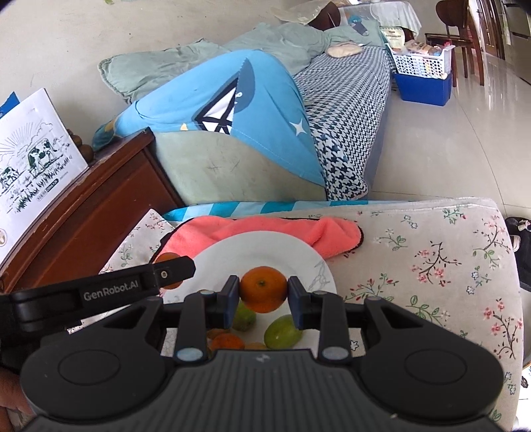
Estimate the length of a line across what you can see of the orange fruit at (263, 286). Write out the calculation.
True span: about 2.7 cm
Edge pixels: (263, 266), (263, 313)
Span in pixels = 313 - 266 = 47 px
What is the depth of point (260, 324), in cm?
22.6
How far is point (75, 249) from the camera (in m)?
0.329
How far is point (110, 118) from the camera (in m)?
0.657
